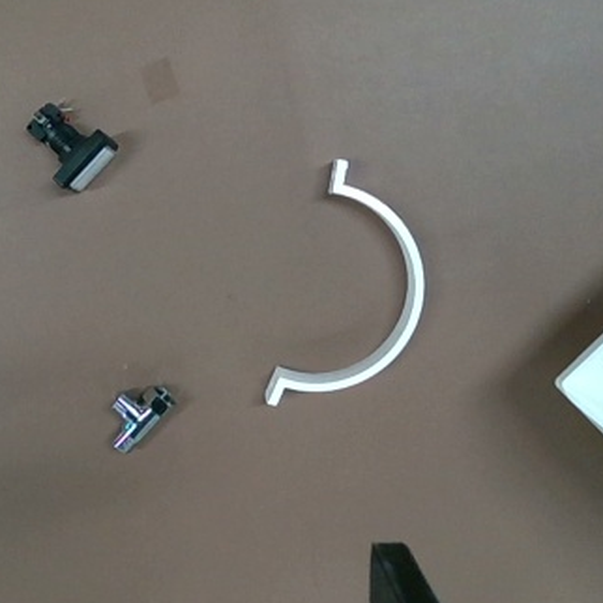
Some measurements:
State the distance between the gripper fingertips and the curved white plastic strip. roughly 40.2 cm
